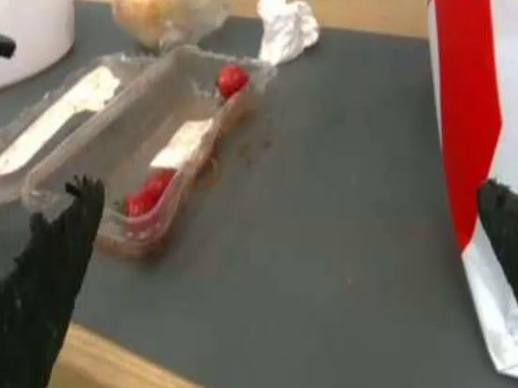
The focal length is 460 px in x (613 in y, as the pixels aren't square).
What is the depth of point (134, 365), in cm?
23.1
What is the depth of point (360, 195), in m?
0.315
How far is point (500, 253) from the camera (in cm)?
11.5
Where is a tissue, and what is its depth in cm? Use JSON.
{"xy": [291, 24], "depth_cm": 45.7}
